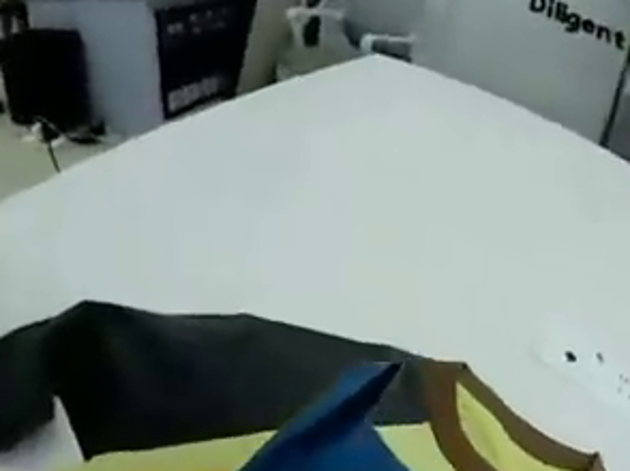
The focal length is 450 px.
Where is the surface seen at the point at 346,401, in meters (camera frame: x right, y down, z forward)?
(0.012, 0.053, 0.141)

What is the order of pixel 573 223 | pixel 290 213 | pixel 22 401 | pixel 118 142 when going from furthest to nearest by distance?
1. pixel 118 142
2. pixel 573 223
3. pixel 290 213
4. pixel 22 401

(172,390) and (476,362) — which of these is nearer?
(172,390)

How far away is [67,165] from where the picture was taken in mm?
1868

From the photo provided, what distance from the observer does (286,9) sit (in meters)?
2.098

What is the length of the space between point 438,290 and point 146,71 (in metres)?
1.852

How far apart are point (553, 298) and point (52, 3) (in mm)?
2453

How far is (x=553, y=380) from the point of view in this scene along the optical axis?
28.6 cm

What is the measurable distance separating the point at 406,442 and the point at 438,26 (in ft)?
7.678

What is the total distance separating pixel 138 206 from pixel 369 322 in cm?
22.1

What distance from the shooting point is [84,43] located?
73.53 inches

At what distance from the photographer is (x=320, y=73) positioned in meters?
0.734

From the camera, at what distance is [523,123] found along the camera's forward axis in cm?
71.4

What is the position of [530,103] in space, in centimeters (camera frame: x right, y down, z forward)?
(118.2, -71.6, 218.1)

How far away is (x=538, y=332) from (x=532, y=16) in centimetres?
226.1

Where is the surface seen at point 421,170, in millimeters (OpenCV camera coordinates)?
(120, -74, 497)

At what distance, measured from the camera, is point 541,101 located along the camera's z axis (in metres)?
2.144

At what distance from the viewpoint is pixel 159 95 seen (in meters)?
1.888

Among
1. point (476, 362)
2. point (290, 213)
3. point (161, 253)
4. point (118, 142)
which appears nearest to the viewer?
point (476, 362)

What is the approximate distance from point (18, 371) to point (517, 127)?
2.443ft

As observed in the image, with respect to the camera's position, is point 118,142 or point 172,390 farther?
point 118,142

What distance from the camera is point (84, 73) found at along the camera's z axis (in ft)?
6.500

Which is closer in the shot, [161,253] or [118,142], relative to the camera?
[161,253]
